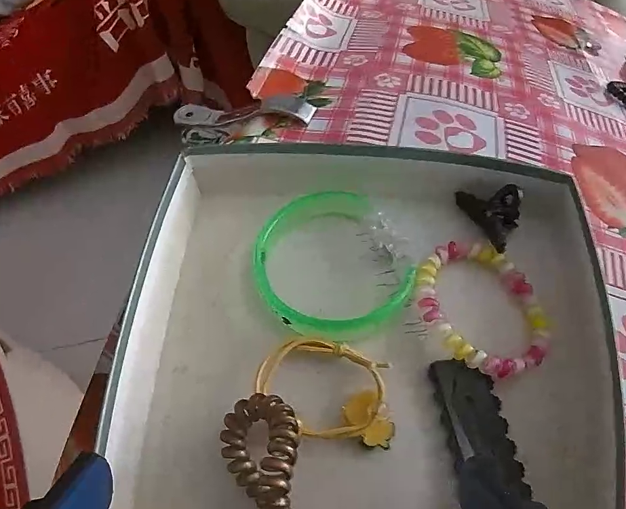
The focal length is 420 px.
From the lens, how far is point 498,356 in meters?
0.173

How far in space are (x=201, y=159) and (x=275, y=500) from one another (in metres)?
0.169

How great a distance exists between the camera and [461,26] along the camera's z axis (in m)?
0.350

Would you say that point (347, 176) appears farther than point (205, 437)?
Yes

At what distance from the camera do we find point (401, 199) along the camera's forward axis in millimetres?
219

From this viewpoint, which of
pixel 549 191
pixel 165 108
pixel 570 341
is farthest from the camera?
pixel 165 108

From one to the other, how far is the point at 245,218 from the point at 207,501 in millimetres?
142

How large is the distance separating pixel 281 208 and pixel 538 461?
17.0cm

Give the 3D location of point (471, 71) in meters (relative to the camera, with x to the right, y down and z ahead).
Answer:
(0.128, -0.153, 0.302)

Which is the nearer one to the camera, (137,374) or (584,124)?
(137,374)

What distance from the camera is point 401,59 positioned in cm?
31.1

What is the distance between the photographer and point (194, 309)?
0.197m

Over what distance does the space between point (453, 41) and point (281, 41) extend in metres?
0.151

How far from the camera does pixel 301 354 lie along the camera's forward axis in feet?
0.583

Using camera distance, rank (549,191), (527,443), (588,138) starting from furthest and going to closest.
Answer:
(588,138), (549,191), (527,443)

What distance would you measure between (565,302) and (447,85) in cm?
18.5

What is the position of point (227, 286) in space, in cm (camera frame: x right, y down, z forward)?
(-4.2, 1.5, 20.2)

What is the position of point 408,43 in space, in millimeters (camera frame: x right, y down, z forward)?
(83, -185, 325)

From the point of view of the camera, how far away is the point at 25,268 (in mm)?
889

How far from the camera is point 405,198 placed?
219mm

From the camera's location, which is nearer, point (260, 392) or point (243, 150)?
point (260, 392)

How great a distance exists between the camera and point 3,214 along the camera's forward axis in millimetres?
987

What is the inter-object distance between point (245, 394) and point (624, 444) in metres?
0.166
